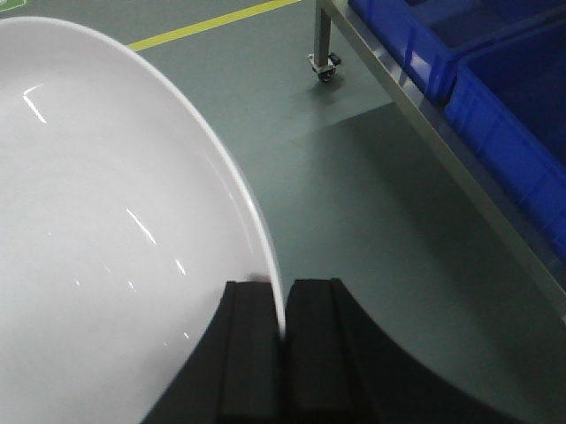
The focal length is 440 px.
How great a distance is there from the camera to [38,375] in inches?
6.84

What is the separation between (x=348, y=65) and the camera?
1669mm

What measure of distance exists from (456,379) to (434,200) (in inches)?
19.78

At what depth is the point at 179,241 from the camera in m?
0.165

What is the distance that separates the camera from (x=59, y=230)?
0.583ft

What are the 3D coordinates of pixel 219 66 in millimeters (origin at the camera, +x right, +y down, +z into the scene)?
(-242, -512, 1713)

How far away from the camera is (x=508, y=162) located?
834 millimetres

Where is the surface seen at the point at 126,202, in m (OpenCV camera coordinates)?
(-0.061, 0.002, 0.172)

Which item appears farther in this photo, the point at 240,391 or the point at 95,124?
the point at 95,124

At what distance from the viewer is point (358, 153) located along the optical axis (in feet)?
4.700

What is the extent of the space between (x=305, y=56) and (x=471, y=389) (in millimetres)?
1262

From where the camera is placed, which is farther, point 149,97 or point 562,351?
point 562,351

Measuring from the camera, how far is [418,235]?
1246mm

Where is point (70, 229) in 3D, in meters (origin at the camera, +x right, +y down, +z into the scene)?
(-0.085, 0.013, 0.177)

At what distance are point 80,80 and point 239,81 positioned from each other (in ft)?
5.110

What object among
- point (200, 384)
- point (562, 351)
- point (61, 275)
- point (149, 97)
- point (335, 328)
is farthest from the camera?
point (562, 351)

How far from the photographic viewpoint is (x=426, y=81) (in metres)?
0.996

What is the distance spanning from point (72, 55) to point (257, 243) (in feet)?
0.298

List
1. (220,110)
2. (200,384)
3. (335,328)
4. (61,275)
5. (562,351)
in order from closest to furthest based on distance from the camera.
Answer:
(200,384) < (335,328) < (61,275) < (562,351) < (220,110)

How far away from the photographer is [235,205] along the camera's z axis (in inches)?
5.36

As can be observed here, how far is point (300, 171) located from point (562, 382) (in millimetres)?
868

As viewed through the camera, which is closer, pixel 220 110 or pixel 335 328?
pixel 335 328

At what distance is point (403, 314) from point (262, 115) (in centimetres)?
82.8
